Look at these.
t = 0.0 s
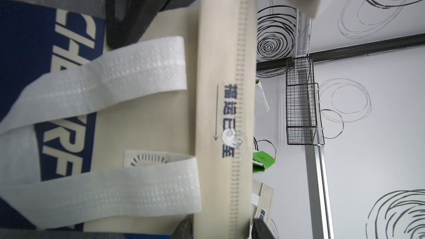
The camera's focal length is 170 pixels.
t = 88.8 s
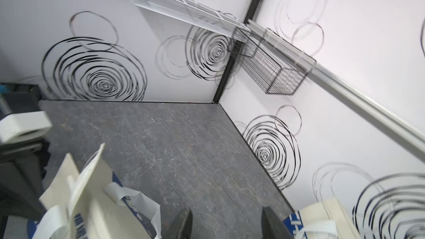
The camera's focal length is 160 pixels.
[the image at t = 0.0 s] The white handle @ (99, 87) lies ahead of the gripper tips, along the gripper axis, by 1.0 in.
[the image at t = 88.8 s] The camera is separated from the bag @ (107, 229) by 6.4 in.
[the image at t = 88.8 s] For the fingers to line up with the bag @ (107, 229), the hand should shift 4.8 in left.
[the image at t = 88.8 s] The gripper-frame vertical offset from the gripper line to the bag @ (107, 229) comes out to 2.9 in down.
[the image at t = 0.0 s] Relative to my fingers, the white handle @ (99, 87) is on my left.
